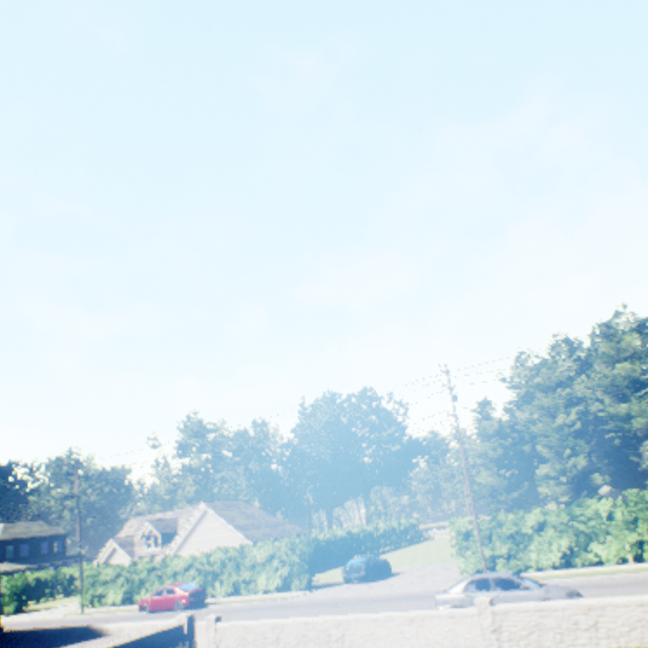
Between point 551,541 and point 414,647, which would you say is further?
point 551,541

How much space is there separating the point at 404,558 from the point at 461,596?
1307 inches

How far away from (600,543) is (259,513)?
35492 millimetres

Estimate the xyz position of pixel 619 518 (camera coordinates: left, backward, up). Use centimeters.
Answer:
(-1495, -2672, -1008)

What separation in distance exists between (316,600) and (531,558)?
478 inches

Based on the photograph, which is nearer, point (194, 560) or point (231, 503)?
point (194, 560)

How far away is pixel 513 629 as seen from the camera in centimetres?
1431

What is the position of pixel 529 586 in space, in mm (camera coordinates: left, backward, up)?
(-6847, -17333, -8879)

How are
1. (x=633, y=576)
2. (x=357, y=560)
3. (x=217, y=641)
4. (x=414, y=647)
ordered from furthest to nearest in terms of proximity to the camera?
1. (x=357, y=560)
2. (x=633, y=576)
3. (x=217, y=641)
4. (x=414, y=647)

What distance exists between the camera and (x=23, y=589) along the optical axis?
48.8 meters

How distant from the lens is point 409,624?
1565cm

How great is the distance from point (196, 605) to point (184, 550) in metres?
18.6

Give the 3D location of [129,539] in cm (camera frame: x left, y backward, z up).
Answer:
(2101, -5735, -2377)

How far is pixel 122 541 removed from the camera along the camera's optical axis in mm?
56372

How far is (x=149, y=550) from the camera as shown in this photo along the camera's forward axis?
2136 inches

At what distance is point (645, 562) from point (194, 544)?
39.3 meters

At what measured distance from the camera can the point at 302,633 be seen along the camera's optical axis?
1719 centimetres

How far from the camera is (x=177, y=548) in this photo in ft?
172

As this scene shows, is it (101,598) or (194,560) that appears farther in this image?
(101,598)

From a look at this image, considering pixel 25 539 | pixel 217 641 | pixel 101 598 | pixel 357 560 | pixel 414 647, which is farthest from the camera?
pixel 25 539

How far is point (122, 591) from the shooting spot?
4150 cm

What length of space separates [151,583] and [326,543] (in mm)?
18274

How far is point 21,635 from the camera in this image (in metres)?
19.9
